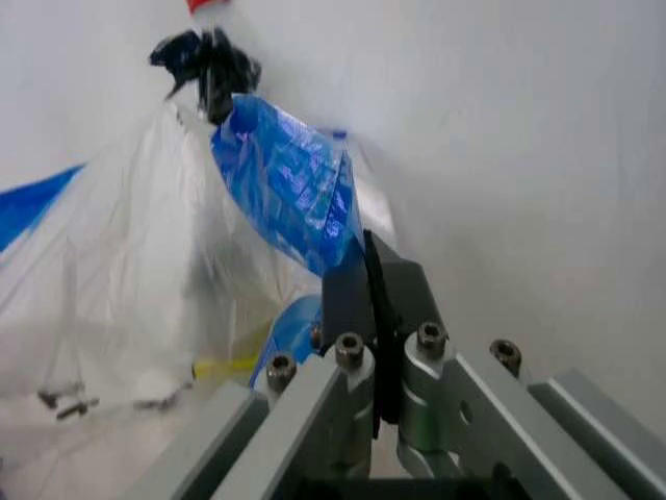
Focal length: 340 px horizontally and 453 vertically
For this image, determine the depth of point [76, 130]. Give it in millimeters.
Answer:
around 476 mm
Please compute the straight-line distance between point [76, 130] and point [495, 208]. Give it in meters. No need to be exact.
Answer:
around 0.57 m
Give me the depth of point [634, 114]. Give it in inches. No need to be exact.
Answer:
around 13 in
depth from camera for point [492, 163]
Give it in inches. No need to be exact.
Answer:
around 15 in
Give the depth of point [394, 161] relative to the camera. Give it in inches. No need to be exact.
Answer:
around 16 in
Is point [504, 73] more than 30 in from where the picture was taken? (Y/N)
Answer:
N
